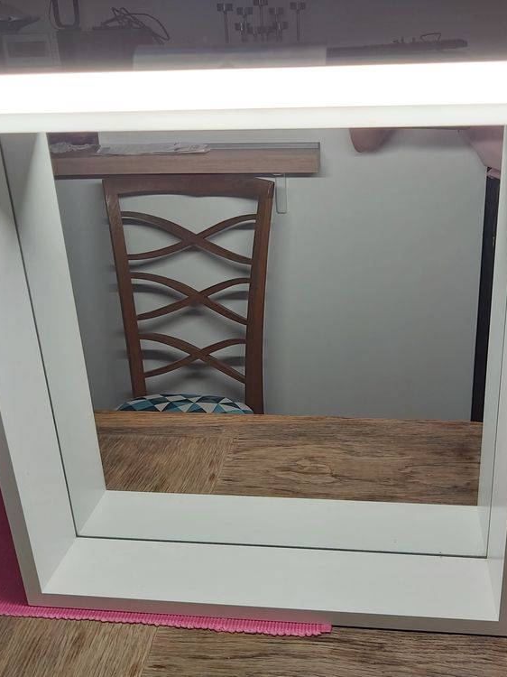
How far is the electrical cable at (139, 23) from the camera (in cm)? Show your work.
Edges: (102, 21), (169, 40)
Physical size ≈ 21.4 cm
Size in the image = √((169 − 102)² + (40 − 21)²) = 70 px
Focal length ≈ 680 px
Distance from the camera = focal length × physical size / size in the image = 680 × 21.4 / 70 = 207.9 cm
